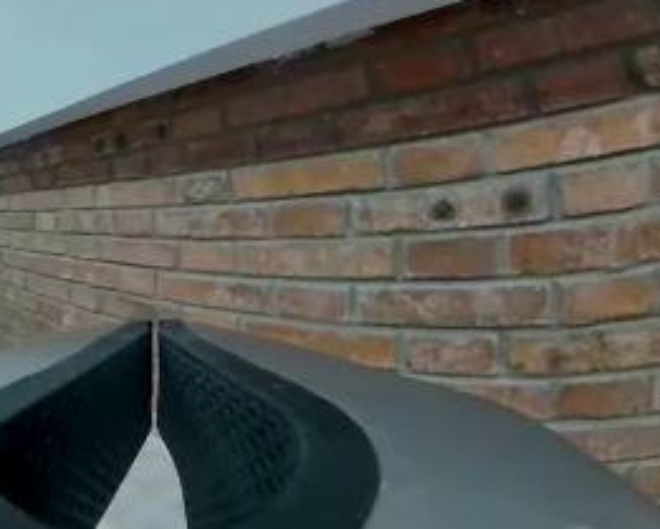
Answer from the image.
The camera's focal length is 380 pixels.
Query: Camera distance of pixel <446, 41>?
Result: 0.445 m
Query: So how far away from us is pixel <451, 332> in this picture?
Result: 0.521 m
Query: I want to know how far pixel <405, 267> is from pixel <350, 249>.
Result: 0.075 m
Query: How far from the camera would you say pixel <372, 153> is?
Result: 0.507 m
